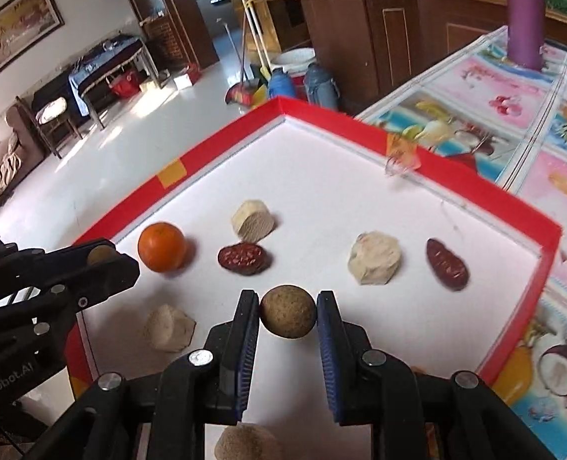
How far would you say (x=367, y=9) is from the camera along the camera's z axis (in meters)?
1.051

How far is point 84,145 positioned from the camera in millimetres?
2741

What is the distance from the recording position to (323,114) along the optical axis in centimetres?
24.0

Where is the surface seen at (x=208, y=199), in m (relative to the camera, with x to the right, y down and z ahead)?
(-0.060, -0.024, 0.240)

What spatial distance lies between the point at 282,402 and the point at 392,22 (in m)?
1.459

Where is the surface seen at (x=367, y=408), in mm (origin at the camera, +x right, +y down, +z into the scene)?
(21, 45, 66)

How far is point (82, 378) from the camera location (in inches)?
5.56

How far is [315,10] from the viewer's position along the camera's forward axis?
4.092 feet

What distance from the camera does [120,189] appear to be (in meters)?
1.831

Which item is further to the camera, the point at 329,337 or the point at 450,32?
the point at 450,32

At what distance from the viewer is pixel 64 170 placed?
2.503 m

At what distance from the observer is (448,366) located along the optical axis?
12.0 cm

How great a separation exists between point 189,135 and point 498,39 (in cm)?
201.7

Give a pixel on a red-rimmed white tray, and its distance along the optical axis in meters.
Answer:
(416, 167), 0.184 meters

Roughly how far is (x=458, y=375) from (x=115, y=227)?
0.257 metres

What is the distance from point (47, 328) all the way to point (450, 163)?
22.1cm

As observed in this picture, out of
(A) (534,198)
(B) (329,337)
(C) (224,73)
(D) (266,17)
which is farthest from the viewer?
(C) (224,73)

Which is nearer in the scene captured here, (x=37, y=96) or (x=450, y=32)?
(x=450, y=32)
